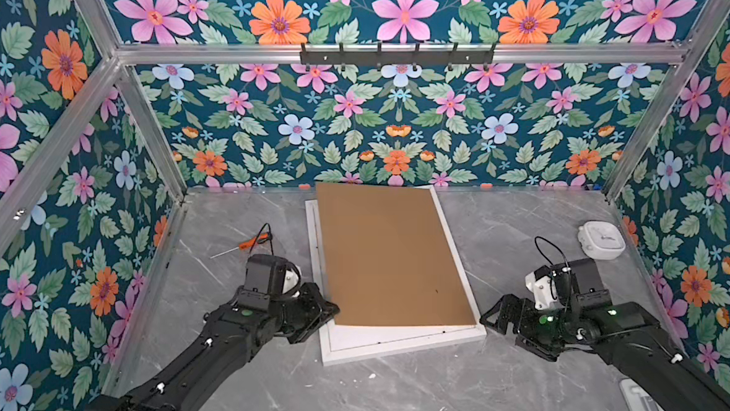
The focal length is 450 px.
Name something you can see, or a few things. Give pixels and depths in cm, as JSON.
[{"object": "white round device", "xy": [599, 240], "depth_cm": 107.4}]
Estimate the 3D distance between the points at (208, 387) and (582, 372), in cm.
72.3
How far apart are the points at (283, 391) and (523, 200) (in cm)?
77.1
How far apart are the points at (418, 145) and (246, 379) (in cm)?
67.8
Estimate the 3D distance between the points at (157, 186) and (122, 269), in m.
0.26
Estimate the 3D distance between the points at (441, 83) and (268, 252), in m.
0.56
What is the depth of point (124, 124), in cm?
102.2
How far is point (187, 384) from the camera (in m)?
0.49
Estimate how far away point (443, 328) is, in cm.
93.4
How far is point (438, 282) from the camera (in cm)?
99.9
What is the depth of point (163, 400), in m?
0.46
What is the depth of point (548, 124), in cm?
110.5
